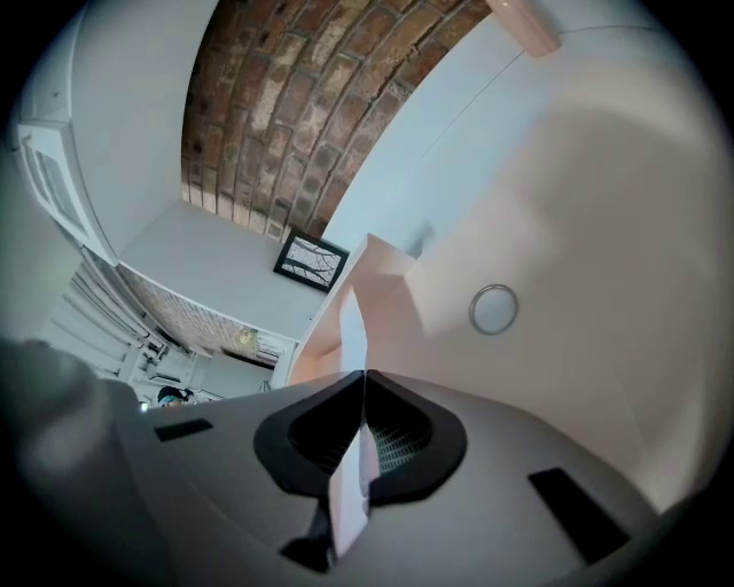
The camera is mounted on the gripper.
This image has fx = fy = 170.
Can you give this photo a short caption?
Gripper's fisheye view of a room with a brick wall
I want to know how far the point at (492,308) is from the camera. Give it in millimeters. Number only.
84
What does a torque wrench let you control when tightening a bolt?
How much turning force is applied
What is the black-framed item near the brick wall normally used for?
Displaying a picture
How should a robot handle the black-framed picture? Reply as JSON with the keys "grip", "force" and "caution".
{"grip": "hold the frame by its edges", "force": "gentle", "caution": "avoid pressing on the picture's front"}
